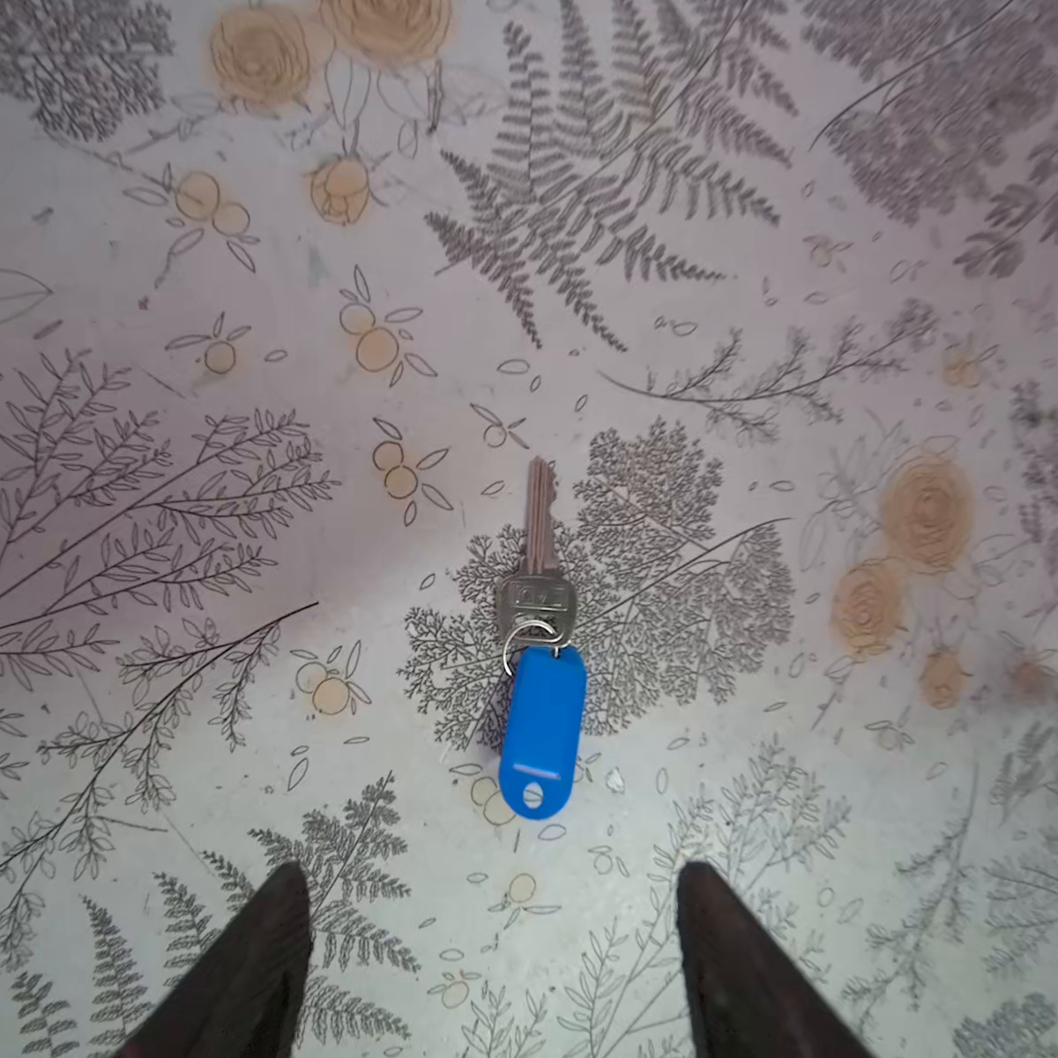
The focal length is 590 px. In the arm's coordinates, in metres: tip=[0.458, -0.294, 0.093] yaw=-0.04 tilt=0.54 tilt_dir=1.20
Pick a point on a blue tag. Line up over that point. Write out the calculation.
Blue tag: at (549, 692)
Spot straight below the gripper: (437, 752)
Gap right in the picture ≈ 0.031 m
Gap up in the picture ≈ 0.016 m
Picture right, in the arm's axes = (cos(yaw), sin(yaw)) = (cos(-0.04), sin(-0.04)) = (0.999, -0.040)
Picture up, in the arm's axes = (-sin(yaw), cos(yaw)) = (0.040, 0.999)
Move = gap right · picture right + gap up · picture up = 0.031 · (0.999, -0.040) + 0.016 · (0.040, 0.999) = (0.032, 0.015) m
New position = tip + move = (0.458, -0.294) + (0.032, 0.015) = (0.490, -0.279) m
Distance to move = √(0.032² + 0.015²) = 0.035 m
Lined up to begin with (within 0.02 m)? 0.035 ≥ 0.02, so no
